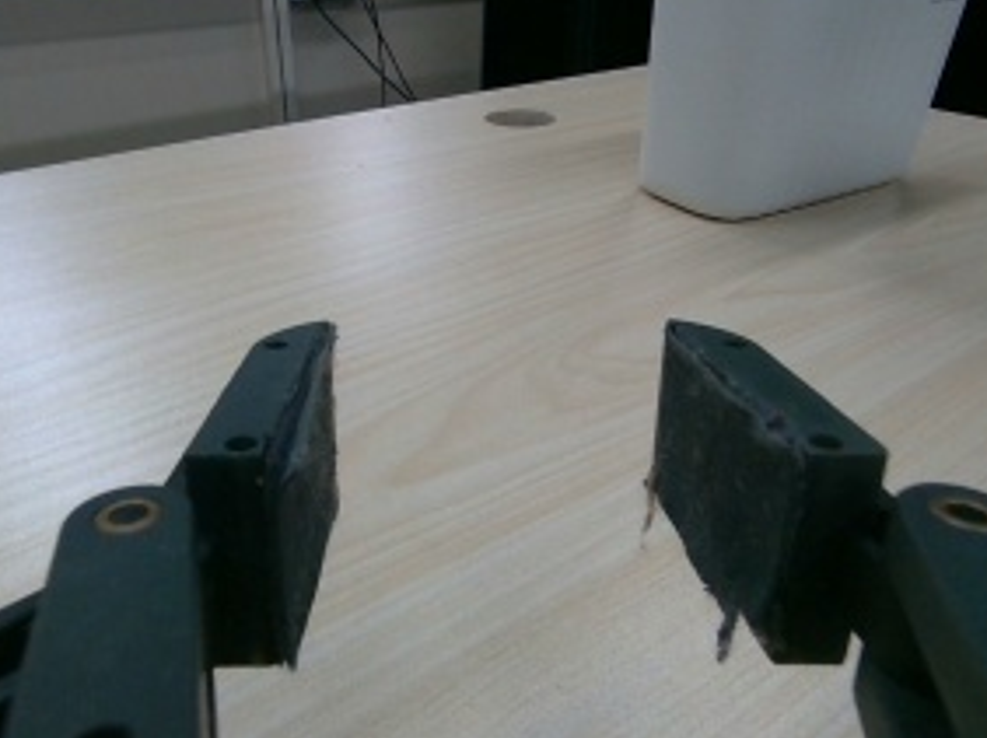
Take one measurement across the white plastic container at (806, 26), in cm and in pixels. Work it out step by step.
Actual span ≈ 14.2 cm
Edge pixels: (649, 78), (936, 78)
Apparent span = 936 - 649 = 287 px
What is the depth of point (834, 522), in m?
0.066
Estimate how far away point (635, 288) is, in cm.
29.4
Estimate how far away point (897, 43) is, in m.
0.338
